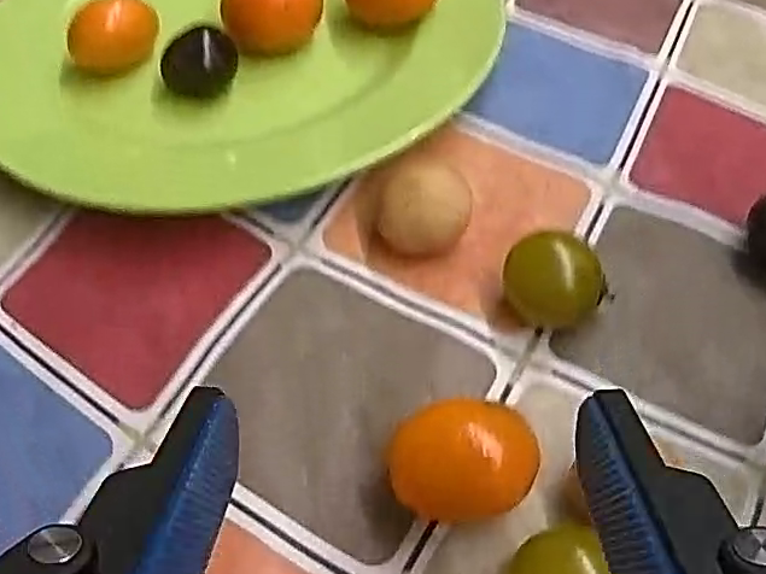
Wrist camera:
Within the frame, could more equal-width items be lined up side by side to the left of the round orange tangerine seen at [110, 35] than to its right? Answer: No.
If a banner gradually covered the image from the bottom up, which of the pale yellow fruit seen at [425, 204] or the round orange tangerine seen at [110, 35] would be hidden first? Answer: The pale yellow fruit.
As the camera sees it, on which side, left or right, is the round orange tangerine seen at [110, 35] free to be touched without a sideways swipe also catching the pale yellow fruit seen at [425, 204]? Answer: Left.
